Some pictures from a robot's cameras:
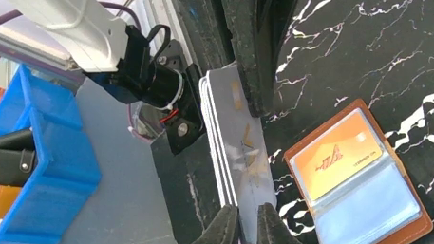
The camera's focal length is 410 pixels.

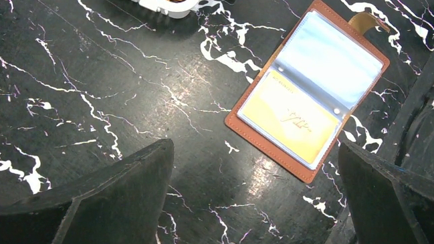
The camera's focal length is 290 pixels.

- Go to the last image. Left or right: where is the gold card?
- right
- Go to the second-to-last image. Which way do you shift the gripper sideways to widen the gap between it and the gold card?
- left
